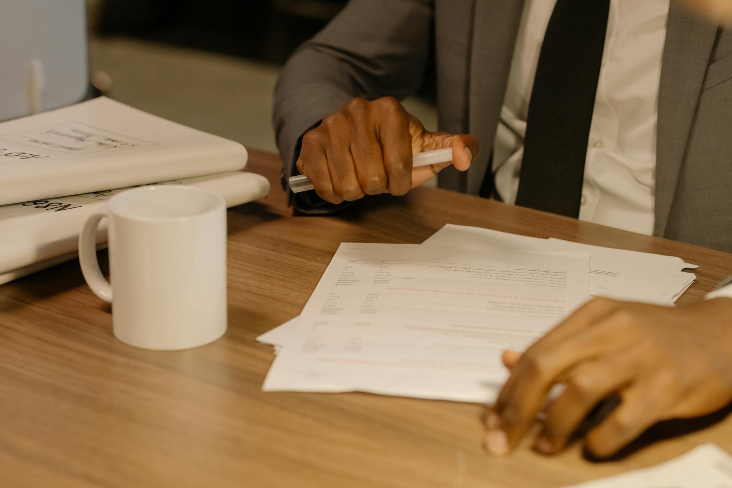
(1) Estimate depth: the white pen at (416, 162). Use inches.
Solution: Roughly 37.1 inches.
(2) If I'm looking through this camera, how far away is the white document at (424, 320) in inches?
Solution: Roughly 31.4 inches.
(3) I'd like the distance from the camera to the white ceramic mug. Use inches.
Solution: Roughly 28.5 inches.
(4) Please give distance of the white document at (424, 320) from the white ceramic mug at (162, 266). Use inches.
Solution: Roughly 8.1 inches.
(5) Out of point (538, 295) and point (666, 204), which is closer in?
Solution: Point (538, 295).
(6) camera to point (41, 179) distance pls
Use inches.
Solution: Roughly 33.0 inches.
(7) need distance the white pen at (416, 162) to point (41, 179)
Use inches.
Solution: Roughly 12.8 inches.
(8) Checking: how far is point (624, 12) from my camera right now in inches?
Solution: Roughly 47.0 inches.
